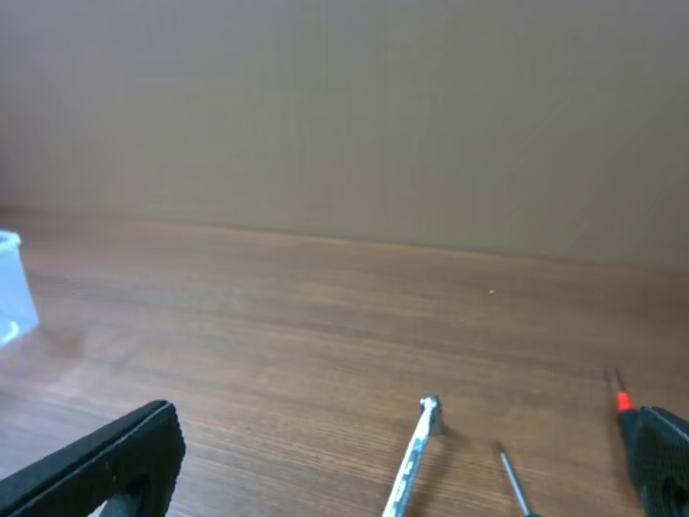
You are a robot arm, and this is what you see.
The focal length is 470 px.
### Quick sanity check: is the green screwdriver at (501, 451) closer than 10 cm to the end effector tips? Answer yes or no.
No

